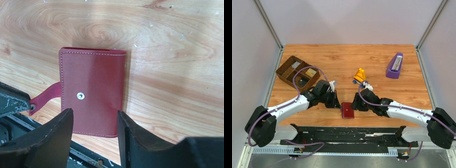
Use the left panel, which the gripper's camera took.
Input: What's the depth to the cover at pixel [93, 86]?
a: 90 mm b: 190 mm c: 43 mm
Output: b
Input: Find the left/right offset of the cover at pixel [93, 86] relative to the tips of the gripper. Give it in mm. No need to be exact.
Output: left: 3 mm
